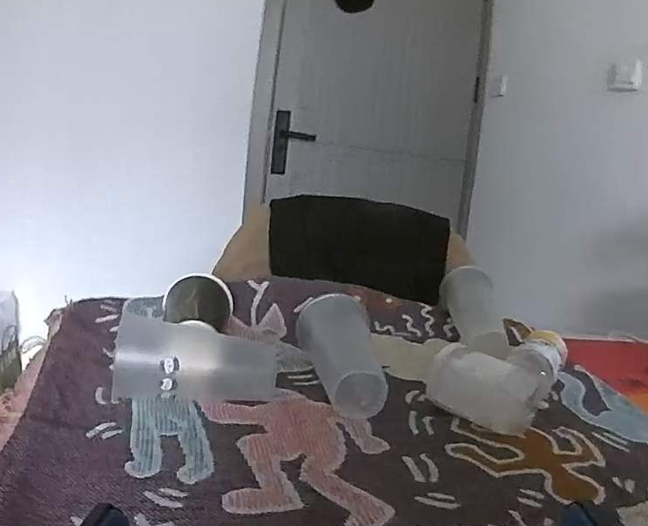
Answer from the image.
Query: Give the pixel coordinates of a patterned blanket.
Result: (x=307, y=495)
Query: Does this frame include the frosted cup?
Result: Yes.
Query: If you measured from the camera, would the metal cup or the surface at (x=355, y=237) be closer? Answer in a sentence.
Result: Of the surface at (x=355, y=237) and the metal cup, the one nearer the lens is the metal cup.
